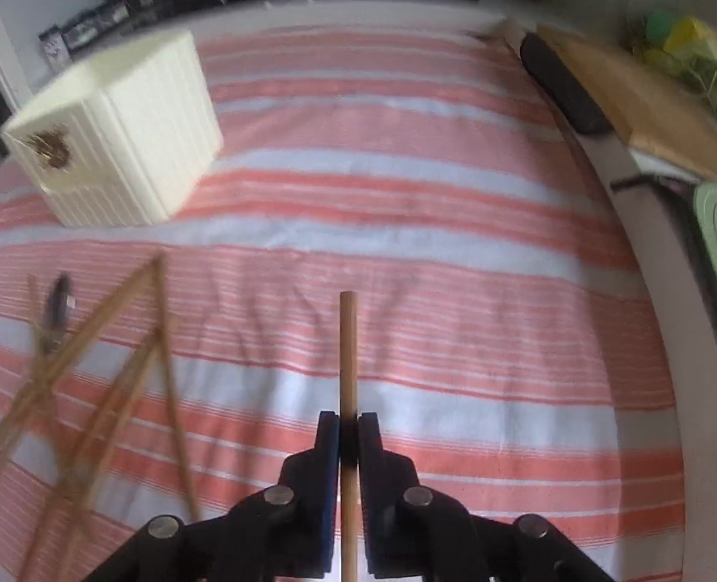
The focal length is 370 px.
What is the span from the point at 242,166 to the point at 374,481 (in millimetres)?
288

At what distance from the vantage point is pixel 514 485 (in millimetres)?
160

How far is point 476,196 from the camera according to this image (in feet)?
0.892

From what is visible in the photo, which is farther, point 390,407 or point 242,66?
point 242,66

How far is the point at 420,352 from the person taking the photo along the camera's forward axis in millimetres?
203

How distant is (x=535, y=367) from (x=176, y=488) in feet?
0.698

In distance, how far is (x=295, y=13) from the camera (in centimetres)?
50.5

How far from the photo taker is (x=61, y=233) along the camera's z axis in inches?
10.87

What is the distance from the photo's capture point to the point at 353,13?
50.4 cm

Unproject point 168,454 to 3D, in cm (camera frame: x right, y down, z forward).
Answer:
(-10.6, 8.9, 17.3)

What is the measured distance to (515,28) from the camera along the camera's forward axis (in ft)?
1.426

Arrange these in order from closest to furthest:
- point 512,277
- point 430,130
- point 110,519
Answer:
point 110,519, point 512,277, point 430,130

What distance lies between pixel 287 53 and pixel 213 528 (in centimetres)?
57.1

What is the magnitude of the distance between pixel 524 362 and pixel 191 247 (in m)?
0.236

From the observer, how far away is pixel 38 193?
1.054 ft

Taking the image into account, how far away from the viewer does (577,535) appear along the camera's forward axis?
140 mm

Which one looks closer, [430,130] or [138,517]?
[138,517]

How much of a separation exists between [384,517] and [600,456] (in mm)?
169

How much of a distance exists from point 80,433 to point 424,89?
44.8cm

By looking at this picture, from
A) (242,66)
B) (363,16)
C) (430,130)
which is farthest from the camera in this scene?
(363,16)

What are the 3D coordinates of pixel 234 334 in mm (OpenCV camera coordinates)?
(-74, 26, 213)

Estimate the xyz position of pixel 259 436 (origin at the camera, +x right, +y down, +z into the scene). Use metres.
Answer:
(-0.051, 0.075, 0.177)
